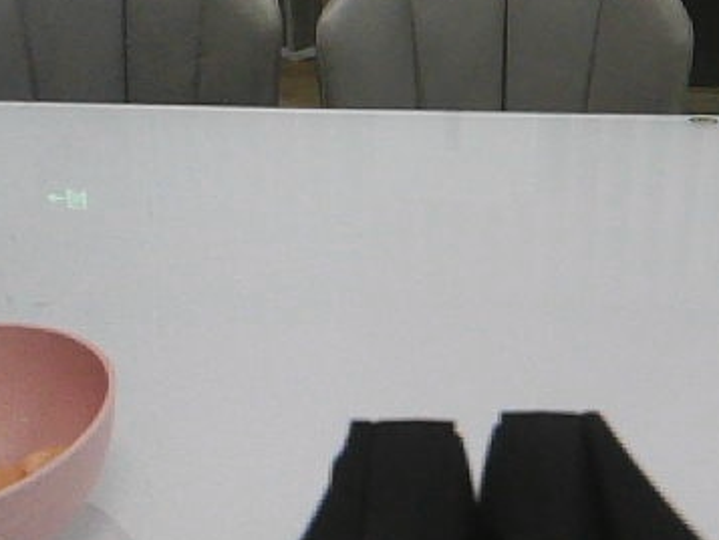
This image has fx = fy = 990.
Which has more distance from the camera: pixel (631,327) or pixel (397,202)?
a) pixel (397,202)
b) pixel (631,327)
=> a)
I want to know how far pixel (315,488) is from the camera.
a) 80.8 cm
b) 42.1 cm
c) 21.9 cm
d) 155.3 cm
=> b)
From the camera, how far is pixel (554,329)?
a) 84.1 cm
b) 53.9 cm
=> b)
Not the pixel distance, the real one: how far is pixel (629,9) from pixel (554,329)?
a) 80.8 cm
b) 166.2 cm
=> a)
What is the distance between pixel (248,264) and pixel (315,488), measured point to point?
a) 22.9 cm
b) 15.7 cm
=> a)
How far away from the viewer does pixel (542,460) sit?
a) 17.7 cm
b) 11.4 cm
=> b)
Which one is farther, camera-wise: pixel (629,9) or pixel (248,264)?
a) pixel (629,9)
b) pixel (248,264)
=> a)
